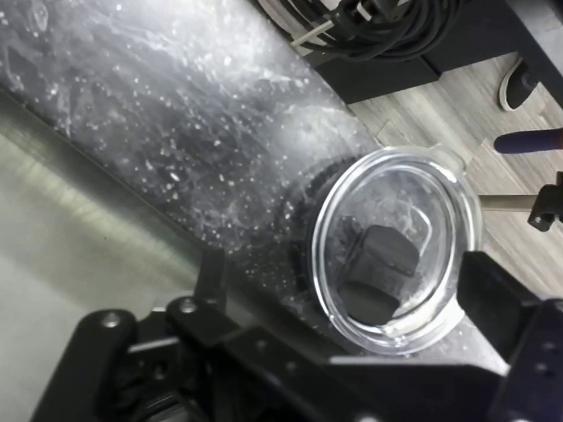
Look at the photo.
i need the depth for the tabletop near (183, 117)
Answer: 6.1 inches
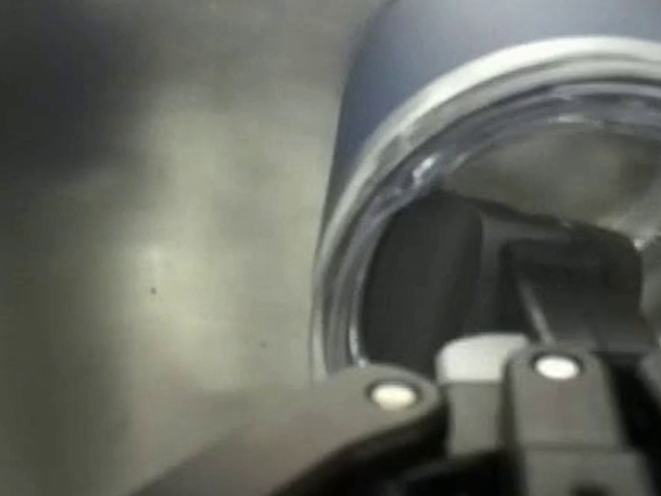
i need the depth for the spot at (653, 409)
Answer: 4.9 inches
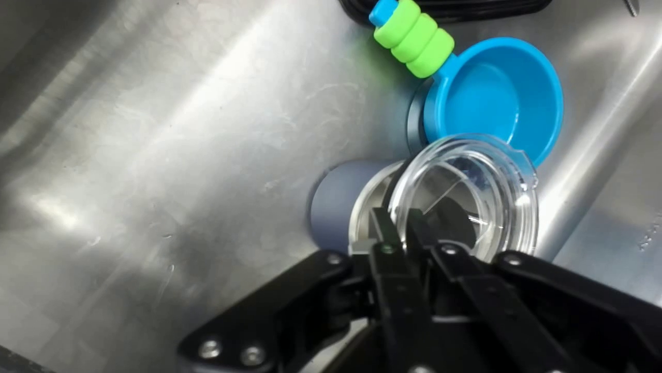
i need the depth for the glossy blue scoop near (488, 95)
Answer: 13.7 inches
